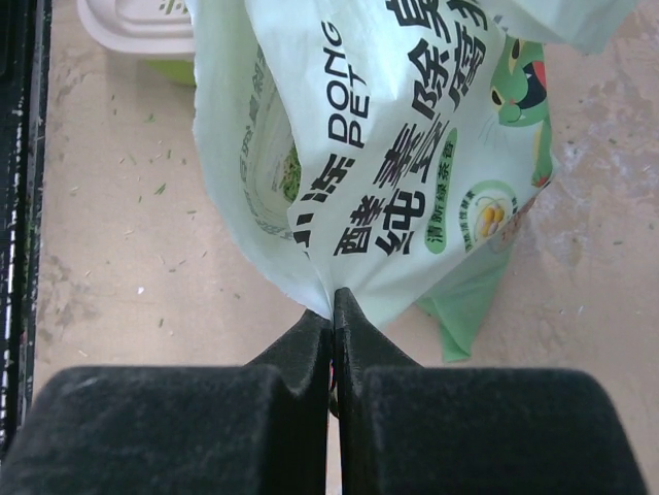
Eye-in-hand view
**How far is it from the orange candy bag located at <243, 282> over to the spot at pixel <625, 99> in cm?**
Can't see any orange candy bag.

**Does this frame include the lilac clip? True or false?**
False.

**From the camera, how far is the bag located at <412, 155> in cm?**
13.1

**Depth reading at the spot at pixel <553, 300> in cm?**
29.1

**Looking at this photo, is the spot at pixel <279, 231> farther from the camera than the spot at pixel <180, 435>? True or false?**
True.

